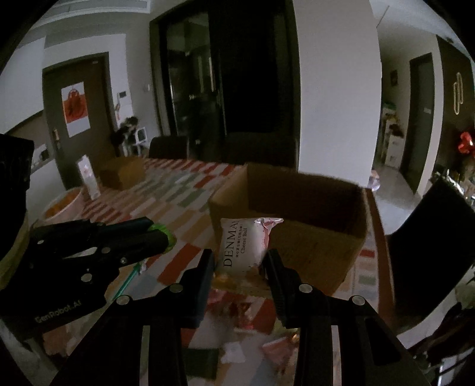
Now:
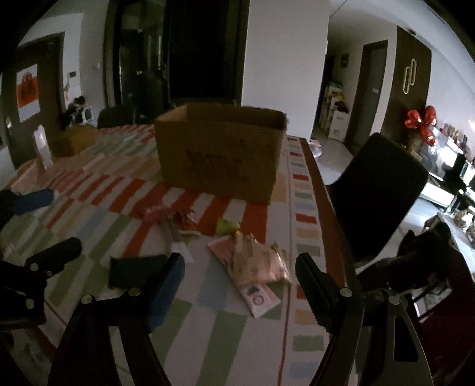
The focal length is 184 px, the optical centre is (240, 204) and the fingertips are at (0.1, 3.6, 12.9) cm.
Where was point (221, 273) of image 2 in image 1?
[270, 376]
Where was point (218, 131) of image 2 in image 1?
[289, 229]
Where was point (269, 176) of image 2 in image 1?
[339, 276]
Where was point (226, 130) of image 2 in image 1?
[299, 232]
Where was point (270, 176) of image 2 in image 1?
[340, 276]
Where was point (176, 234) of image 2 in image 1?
[231, 331]
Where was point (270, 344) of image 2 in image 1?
out of view
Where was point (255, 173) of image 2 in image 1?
[324, 273]
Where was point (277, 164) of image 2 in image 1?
[350, 267]
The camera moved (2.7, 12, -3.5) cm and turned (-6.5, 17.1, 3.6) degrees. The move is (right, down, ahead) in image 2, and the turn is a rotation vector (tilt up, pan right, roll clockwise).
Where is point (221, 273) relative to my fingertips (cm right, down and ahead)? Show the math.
Same point in image 1: (270, 376)
Lens distortion: too large to triangulate
Estimated depth: about 23.8 cm
Right of the camera: about -2.6 cm
Down from the camera: about 9.4 cm
From the fingertips = (right, down, depth) - fingertips = (-2.6, 9.4, 23.8) - (0.1, 3.6, 12.9) = (-2.7, 5.8, 10.9) cm
If I closed now, would that point be between the fingertips? no
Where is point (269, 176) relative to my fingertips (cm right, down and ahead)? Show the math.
Same point in image 1: (339, 276)
Lens distortion: too large to triangulate
Estimated depth: about 30.7 cm
Right of the camera: about 5.0 cm
Down from the camera: about -4.8 cm
From the fingertips = (right, down, depth) - fingertips = (5.0, -4.8, 30.7) - (0.1, 3.6, 12.9) = (4.9, -8.4, 17.8) cm
If I closed now, would that point be between the fingertips? no
